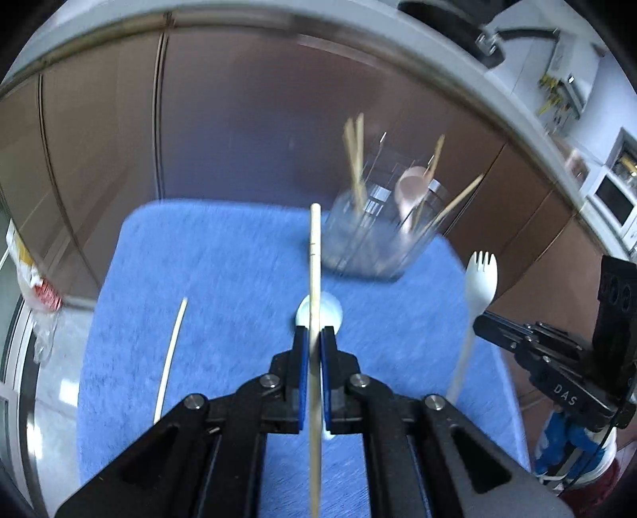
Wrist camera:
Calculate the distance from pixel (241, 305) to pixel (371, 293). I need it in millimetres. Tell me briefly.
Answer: distance from pixel (241, 305) to pixel (371, 293) is roughly 165 millimetres
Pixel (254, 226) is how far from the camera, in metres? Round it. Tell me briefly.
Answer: Pixel (254, 226) is at a depth of 0.33 metres.
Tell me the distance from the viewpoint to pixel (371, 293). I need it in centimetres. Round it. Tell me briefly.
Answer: Seen from the camera, pixel (371, 293) lies at a depth of 32 centimetres.
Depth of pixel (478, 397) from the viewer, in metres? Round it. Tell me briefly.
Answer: Relative to the camera, pixel (478, 397) sits at a depth of 0.25 metres.
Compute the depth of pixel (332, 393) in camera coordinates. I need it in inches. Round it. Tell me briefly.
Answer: The z-distance from the camera to pixel (332, 393) is 3 inches.
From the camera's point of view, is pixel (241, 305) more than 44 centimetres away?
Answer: Nope.
